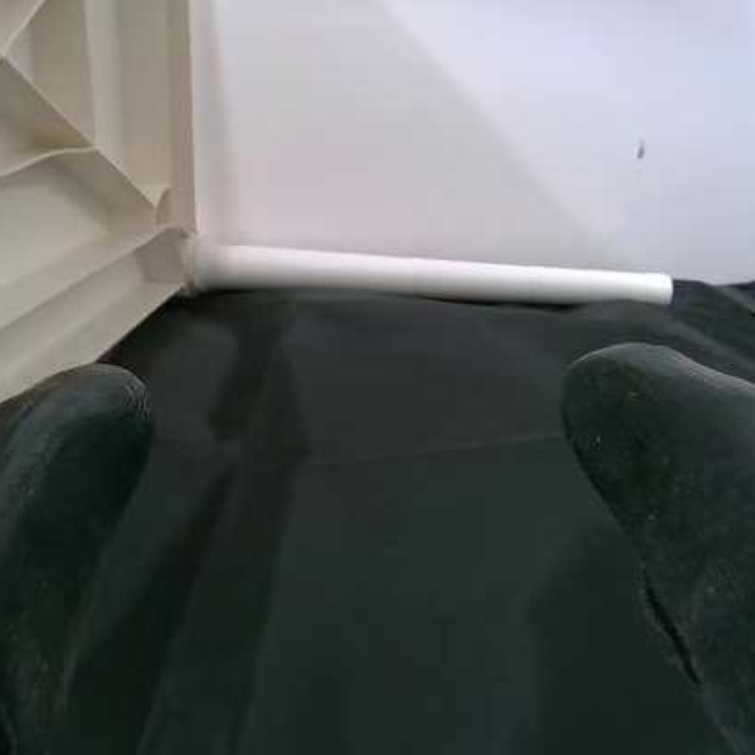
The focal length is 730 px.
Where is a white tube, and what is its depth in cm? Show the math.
Location: (217, 268)
Edges: (188, 264), (669, 302)
Span in the image = √((669 − 188)² + (302 − 264)²) = 482 px
Actual span ≈ 36.2 cm
Distance from the camera = focal length × actual span / span in the image = 730 × 36.2 / 482 = 54.8 cm
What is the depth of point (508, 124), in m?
0.572
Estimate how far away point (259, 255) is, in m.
0.585
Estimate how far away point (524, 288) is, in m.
0.538
